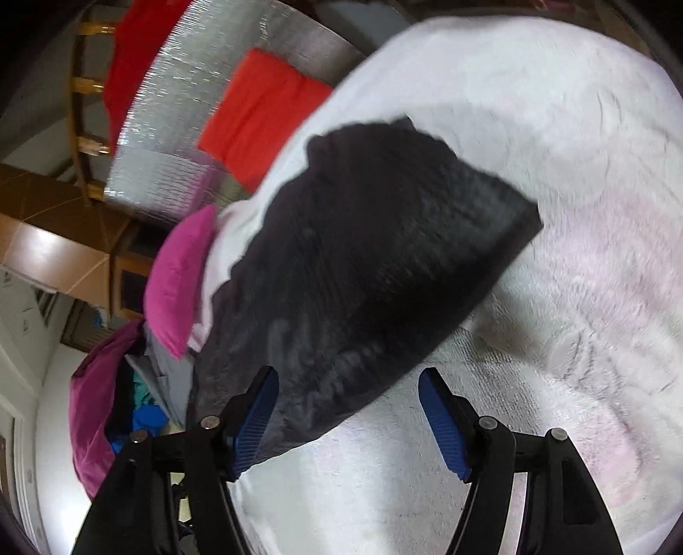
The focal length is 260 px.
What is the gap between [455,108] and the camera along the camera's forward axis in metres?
0.139

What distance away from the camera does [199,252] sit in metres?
0.594

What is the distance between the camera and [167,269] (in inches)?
20.86

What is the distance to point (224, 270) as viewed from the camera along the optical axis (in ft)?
1.847

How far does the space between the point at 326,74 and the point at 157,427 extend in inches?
50.94

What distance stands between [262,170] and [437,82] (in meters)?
0.570

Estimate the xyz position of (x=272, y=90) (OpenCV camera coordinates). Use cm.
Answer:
(-19.9, -57.0, 52.4)

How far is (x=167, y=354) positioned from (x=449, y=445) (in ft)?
2.878

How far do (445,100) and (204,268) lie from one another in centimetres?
64.4

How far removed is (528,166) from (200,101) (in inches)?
37.87

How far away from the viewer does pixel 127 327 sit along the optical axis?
2.708ft

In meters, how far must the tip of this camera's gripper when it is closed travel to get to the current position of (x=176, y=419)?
0.848

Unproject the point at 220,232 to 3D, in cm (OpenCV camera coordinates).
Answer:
(-31.4, -16.9, 59.5)

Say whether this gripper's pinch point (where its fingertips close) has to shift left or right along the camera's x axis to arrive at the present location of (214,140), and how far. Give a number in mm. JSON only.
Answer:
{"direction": "left", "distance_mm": 424}

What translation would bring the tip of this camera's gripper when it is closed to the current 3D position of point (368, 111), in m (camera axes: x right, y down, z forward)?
(0.025, -0.249, 0.110)

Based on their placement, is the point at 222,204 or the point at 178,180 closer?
the point at 178,180

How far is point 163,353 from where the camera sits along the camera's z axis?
2.289ft

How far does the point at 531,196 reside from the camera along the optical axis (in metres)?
0.090

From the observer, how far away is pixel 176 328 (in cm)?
58.2

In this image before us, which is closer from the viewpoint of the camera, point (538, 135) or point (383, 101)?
point (538, 135)

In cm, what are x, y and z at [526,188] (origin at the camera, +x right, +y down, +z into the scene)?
(8.5, -5.2, 9.3)

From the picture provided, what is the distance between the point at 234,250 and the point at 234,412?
56.2cm

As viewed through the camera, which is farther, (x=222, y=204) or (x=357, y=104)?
(x=222, y=204)

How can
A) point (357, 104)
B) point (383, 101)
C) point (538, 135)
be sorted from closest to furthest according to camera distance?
point (538, 135), point (383, 101), point (357, 104)

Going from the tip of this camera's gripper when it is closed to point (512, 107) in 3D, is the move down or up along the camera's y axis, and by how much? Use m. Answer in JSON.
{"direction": "up", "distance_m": 0.153}

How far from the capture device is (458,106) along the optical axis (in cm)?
13.7

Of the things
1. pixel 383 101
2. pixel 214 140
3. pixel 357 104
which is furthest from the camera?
pixel 214 140
